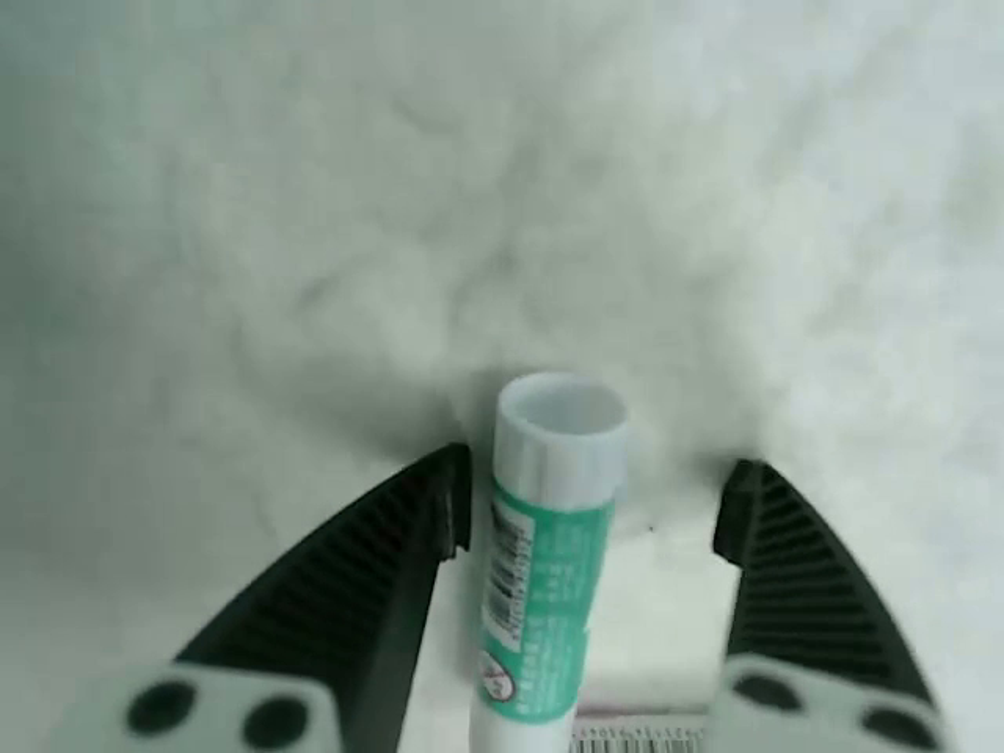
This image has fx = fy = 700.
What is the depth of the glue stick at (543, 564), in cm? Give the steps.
Actual size ≈ 1.9 cm
Edge pixels: (490, 560), (600, 569)
Size in pixels = √((600 - 490)² + (569 - 560)²) = 110 px
Depth = focal length · actual size / size in pixels = 700 · 1.9 / 110 = 12.1 cm
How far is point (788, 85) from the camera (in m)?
0.102
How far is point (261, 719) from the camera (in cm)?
7.2
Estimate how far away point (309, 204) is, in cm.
11.1
